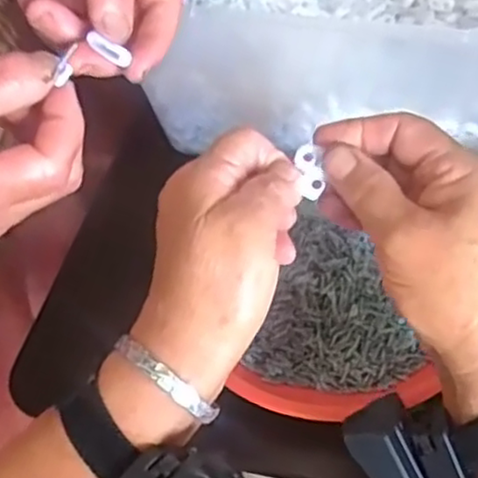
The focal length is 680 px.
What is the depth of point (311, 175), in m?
0.325
